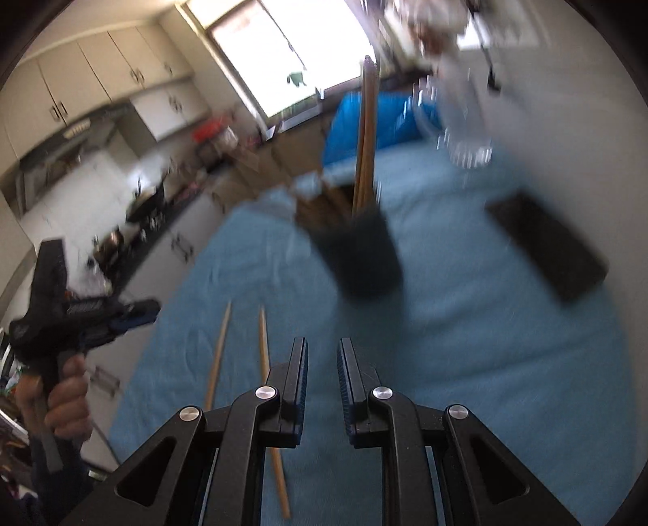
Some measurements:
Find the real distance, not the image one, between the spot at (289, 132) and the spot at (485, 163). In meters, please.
The Euclidean distance from the spot at (289, 132) to the spot at (485, 163) measures 1.325 m.
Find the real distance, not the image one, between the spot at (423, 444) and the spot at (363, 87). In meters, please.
The Euclidean distance from the spot at (423, 444) to the spot at (363, 87) measures 0.235 m.
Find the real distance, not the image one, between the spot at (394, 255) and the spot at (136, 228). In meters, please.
The Euclidean distance from the spot at (394, 255) to the spot at (136, 228) measures 1.778 m.
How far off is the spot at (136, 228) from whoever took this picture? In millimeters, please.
The distance from the camera to the spot at (136, 228) is 1350 mm.
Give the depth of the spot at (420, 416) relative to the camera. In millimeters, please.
The camera is separated from the spot at (420, 416) by 69 mm.
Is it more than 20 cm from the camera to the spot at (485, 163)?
yes
